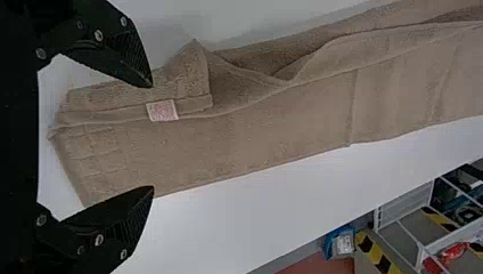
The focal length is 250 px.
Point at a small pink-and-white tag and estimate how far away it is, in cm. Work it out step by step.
Position in the image: (162, 110)
Opposite edges: (148, 113), (174, 109)
Span in pixels = √((174 − 148)² + (113 − 109)²) = 26 px
Physical span ≈ 3.2 cm
Depth = focal length × physical span ÷ span in pixels = 250 × 3.2 ÷ 26 = 30.8 cm
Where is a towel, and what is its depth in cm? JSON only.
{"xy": [259, 105], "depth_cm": 34.4}
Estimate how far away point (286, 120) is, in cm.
37.0
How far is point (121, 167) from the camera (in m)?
0.326
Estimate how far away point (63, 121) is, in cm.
27.9
